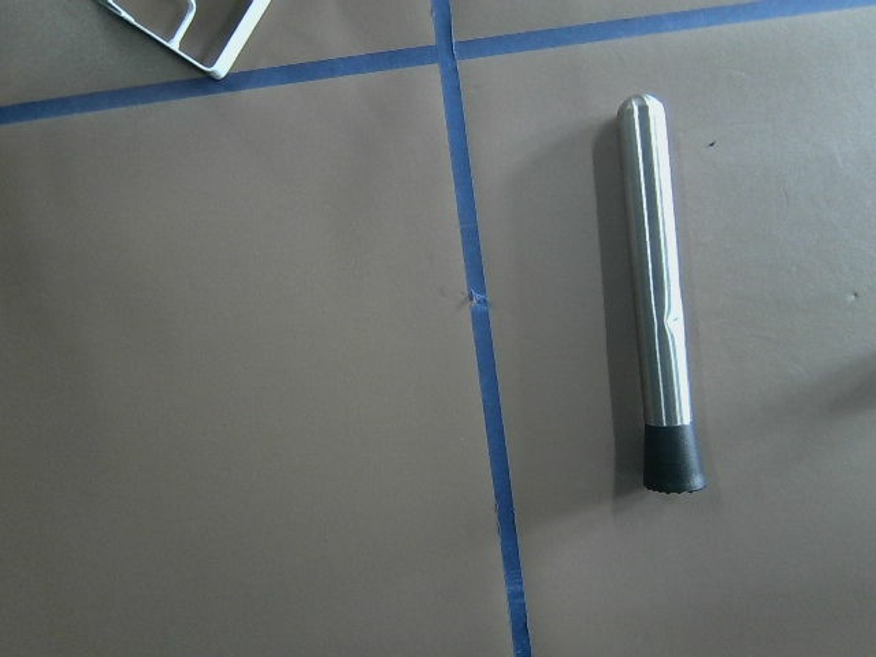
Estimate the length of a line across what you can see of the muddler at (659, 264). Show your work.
True size ≈ 20.8 cm
Endpoints: (647, 93), (675, 493)
Size in pixels = √((675 − 647)² + (493 − 93)²) = 401 px
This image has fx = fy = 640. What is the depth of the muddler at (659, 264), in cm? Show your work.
Depth = focal length × true size ÷ size in pixels = 640 × 20.8 ÷ 401 = 33.2 cm
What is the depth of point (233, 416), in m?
0.36
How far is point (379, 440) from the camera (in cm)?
35.7
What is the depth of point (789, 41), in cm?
34.1
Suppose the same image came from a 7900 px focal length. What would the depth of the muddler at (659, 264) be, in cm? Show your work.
Depth = focal length × true size ÷ size in pixels = 7900 × 20.8 ÷ 401 = 409.8 cm
